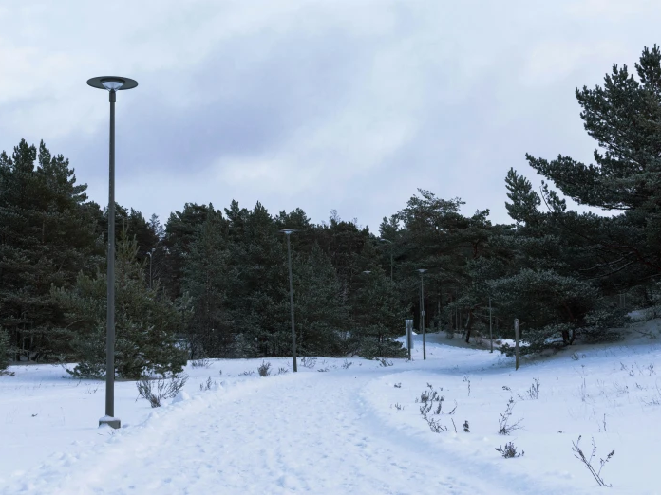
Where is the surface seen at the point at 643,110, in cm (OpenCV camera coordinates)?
(1273, -559, 2297)

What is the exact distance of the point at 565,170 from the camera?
25.2 m

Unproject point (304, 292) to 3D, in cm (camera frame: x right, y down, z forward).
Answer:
(-209, 360, 4430)

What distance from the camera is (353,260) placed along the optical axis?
69.4m

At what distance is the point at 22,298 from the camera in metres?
33.4

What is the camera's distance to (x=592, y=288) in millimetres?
22569

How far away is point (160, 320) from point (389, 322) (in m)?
28.0

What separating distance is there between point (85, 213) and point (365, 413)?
1299 inches

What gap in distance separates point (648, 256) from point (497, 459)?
67.5 feet

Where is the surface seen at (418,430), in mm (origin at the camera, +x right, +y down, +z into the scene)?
(1436, 2994, 9143)

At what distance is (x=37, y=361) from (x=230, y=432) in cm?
3132

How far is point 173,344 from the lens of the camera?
77.4ft

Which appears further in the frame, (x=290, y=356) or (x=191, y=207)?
(x=191, y=207)

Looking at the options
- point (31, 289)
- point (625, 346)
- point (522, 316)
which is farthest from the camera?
point (31, 289)

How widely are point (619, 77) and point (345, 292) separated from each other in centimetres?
4502

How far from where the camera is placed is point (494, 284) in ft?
77.8

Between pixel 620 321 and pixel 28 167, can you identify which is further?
pixel 28 167

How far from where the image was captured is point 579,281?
2286cm

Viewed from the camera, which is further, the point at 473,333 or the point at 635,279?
the point at 473,333

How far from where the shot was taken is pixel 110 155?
36.4ft

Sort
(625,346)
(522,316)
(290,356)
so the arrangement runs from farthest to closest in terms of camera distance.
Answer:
(290,356) → (522,316) → (625,346)

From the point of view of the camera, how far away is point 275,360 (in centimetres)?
3632

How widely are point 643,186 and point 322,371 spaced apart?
1787 cm
